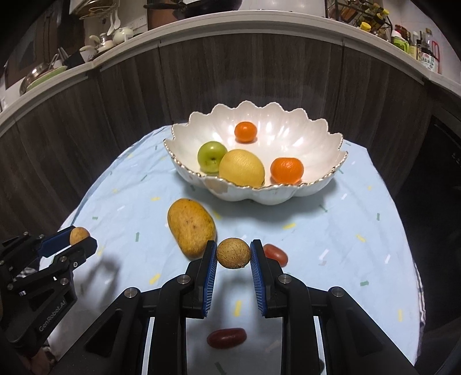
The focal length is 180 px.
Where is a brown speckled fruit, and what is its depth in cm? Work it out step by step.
Location: (232, 253)
Opposite edges: (233, 237), (233, 268)
Size in the image = 268 − 237 = 31 px
Actual size ≈ 2.0 cm
Distance = focal length × actual size ÷ size in the image = 180 × 2.0 ÷ 31 = 11.6 cm
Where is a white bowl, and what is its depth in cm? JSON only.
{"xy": [288, 134], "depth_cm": 32.9}
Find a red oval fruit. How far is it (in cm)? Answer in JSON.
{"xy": [228, 337], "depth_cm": 11.2}
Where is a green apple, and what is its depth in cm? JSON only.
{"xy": [210, 154], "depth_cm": 24.9}
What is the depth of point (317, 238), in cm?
18.8
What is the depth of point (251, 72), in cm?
43.5
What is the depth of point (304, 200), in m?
0.231
